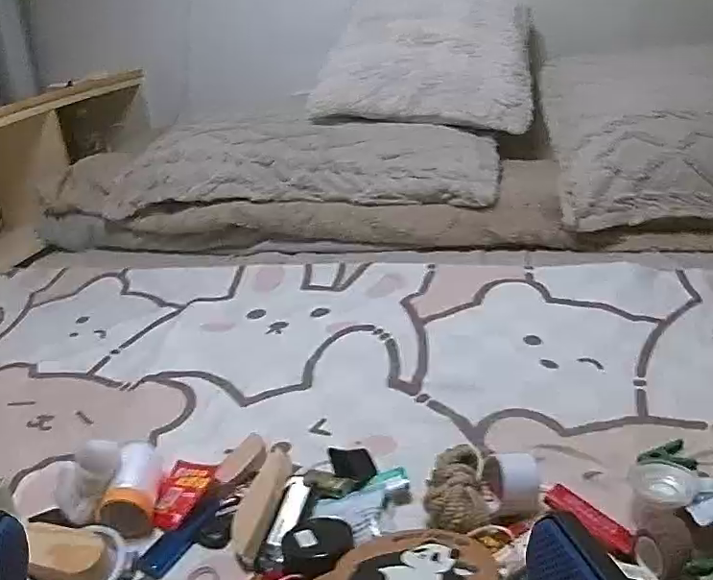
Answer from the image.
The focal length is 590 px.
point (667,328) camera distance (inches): 23
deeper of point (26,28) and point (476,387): point (26,28)
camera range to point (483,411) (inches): 20
